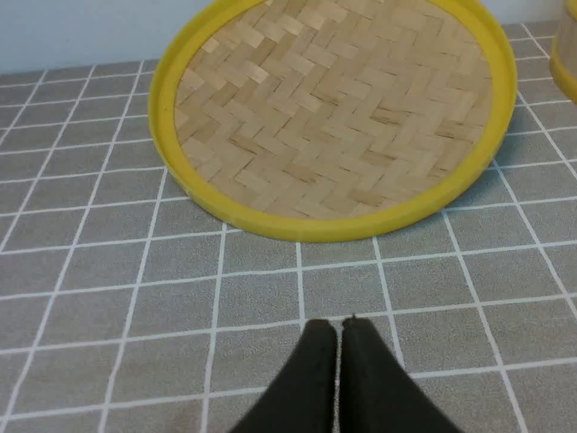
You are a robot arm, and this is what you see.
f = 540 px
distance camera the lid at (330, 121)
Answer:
About 404 mm.
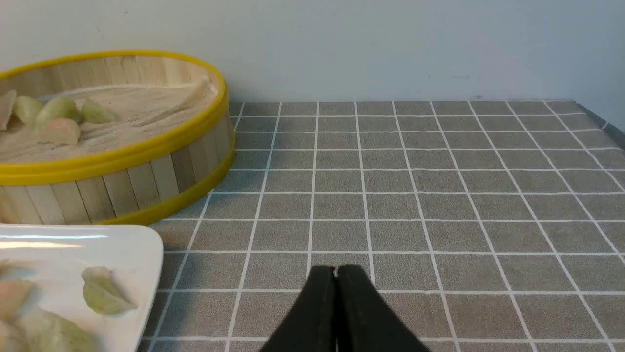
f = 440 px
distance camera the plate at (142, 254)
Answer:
About 312 mm.
